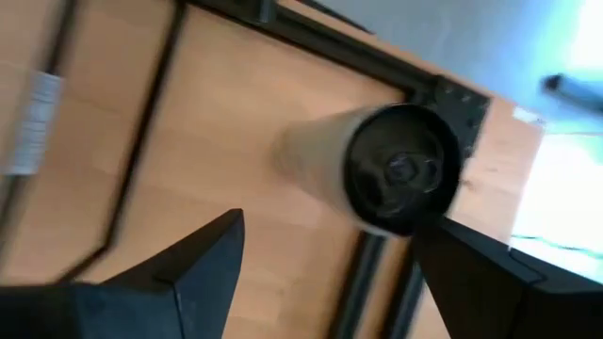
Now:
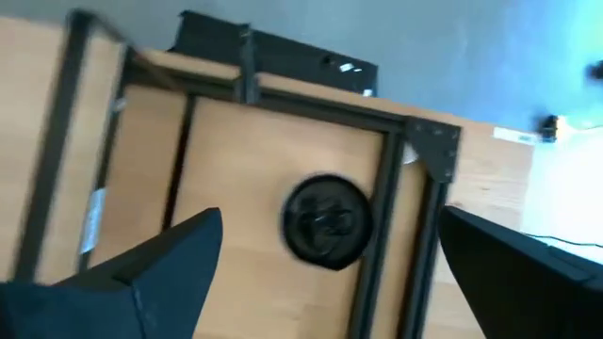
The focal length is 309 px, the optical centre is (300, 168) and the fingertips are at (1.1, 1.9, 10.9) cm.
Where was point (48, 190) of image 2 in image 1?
out of view
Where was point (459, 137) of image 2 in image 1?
[485, 108]
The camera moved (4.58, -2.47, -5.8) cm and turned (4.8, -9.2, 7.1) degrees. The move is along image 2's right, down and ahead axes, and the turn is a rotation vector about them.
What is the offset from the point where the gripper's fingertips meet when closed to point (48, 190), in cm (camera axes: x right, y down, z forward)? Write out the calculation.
Same point in image 1: out of view, so can't triangulate
Depth ≈ 14.3 cm
Right of the camera = (x - centre x) · depth / focal length = (48 - 300) · 14.3 / 309 = -11.7 cm
Down from the camera = (y - centre y) · depth / focal length = (190 - 168) · 14.3 / 309 = 1.0 cm
Offset = (right, down, depth) - fingertips = (-11.7, 1.0, 14.3) - (1.1, 1.9, 10.9) = (-12.8, -0.9, 3.4) cm
Would the fingertips close on that exact spot? no
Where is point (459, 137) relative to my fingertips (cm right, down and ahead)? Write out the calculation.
Same point in image 1: (485, 108)
Lens distortion: small
With the camera's turn undone = (485, 108) rotated by (-4.8, 9.2, -7.1) degrees = (547, 101)
Parallax in x = 547 - 459 = 88 px
Pixels from centre = 547 - 300 = 247 px
Depth = (focal length · move right - pixels from centre · move ahead) / parallax = (309 · 4.58 - 247 · (-5.8)) / 88 = (1415.22 - (-1432.6)) / 88 = 2847.82 / 88 = 32.4 cm
Right of the camera ≈ 16.8 cm
Down from the camera ≈ -3.4 cm
Offset = (right, down, depth) - fingertips = (16.8, -3.4, 32.4) - (1.1, 1.9, 10.9) = (15.7, -5.3, 21.5) cm
Would the fingertips close on that exact spot? no
